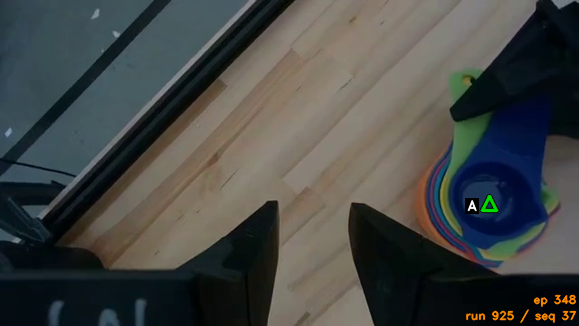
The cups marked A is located 0.160 m from the end effector's fingertips.
